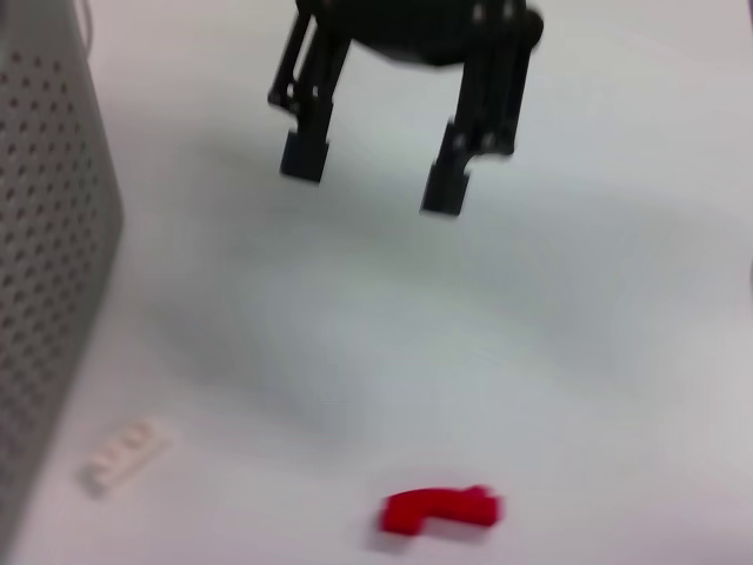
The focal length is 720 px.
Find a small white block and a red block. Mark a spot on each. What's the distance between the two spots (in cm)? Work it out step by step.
Small white block: at (119, 457), depth: about 29.2 cm
Red block: at (441, 512), depth: about 28.9 cm
Offset in the image plane: about 13.2 cm
Depth offset = 29.2 - 28.9 = 0.3 cm
Distance = sqrt(offset in the image plane^2 + depth offset^2) = sqrt(13.2^2 + 0.3^2) = 13.2 cm
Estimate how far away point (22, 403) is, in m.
0.262
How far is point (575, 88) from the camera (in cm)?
45.2
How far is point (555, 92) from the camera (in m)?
0.448
